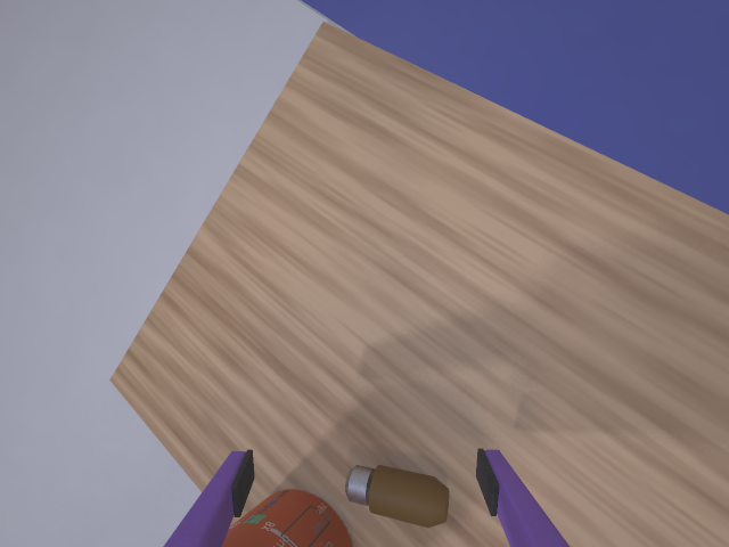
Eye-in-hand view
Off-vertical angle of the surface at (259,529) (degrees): 0°
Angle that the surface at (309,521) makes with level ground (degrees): 90°
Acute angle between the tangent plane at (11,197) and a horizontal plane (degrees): 0°
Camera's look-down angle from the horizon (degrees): 69°
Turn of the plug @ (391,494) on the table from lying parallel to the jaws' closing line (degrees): 4°
